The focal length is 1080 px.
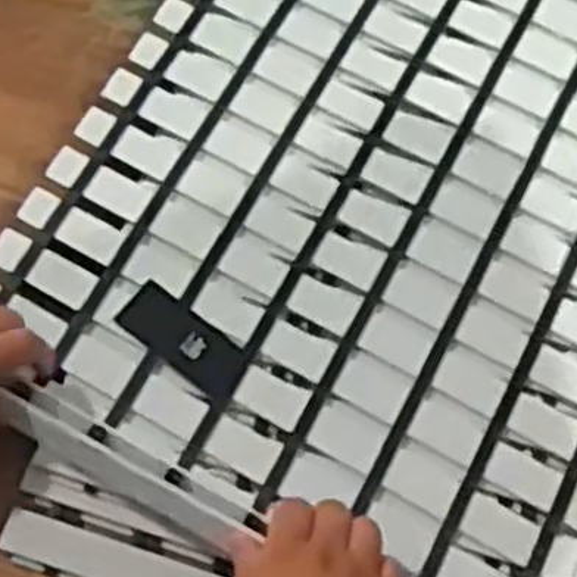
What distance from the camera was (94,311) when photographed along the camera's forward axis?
72.8cm

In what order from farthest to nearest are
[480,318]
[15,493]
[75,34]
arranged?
[75,34]
[480,318]
[15,493]

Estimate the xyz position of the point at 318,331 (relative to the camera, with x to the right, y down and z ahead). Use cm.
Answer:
(2.0, 2.9, 74.5)

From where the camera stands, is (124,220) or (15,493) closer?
(15,493)

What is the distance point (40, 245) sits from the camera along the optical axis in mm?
745

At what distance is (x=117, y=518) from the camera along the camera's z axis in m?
0.692

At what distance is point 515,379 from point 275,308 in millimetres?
167

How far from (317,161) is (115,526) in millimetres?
300

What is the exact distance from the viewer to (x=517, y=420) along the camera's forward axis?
739mm

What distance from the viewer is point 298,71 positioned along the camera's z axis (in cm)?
82.6

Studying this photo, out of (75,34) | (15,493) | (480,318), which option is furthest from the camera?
(75,34)

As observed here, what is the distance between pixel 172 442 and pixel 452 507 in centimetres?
18.4

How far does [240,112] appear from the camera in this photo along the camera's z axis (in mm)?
808

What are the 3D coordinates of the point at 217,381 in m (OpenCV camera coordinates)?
(-0.048, 0.062, 0.720)

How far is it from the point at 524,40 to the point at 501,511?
0.365m

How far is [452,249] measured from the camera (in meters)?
0.781

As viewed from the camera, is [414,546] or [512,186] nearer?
[414,546]

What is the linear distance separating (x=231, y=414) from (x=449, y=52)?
340mm

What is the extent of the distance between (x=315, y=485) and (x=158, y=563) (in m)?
0.112

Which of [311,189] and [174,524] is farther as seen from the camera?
[311,189]

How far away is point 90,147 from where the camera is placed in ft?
2.563

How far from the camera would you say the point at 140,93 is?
80.7cm

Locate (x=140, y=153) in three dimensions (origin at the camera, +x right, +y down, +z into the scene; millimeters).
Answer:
(-110, -100, 788)
